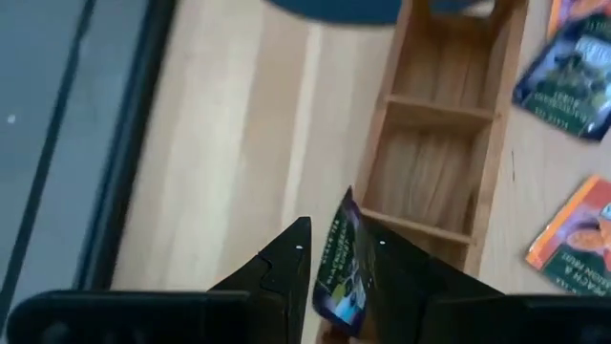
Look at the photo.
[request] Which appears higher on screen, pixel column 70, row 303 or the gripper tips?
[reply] the gripper tips
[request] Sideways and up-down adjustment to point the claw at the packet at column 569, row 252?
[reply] right by 6.3 inches, then down by 2.4 inches
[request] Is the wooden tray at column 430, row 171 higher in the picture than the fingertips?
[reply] yes
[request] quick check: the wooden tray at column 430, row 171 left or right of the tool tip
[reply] right
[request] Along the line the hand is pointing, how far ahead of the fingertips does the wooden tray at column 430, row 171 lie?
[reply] approx. 4.7 inches
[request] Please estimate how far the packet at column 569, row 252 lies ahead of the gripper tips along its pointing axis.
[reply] approx. 3.0 inches
